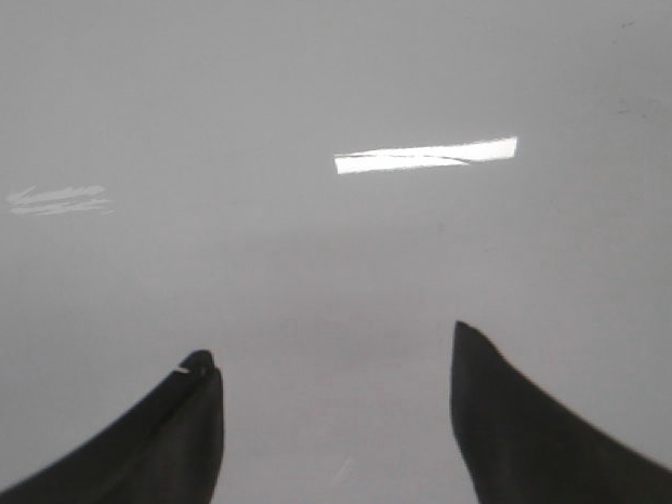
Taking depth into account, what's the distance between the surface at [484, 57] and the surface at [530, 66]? around 3.2 cm
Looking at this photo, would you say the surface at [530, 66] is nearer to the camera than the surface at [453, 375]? no
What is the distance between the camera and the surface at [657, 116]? around 36.9 cm
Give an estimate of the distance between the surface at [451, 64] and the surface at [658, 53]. around 13.7 cm
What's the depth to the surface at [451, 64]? around 37.6 cm
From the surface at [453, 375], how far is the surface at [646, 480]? around 5.2 cm
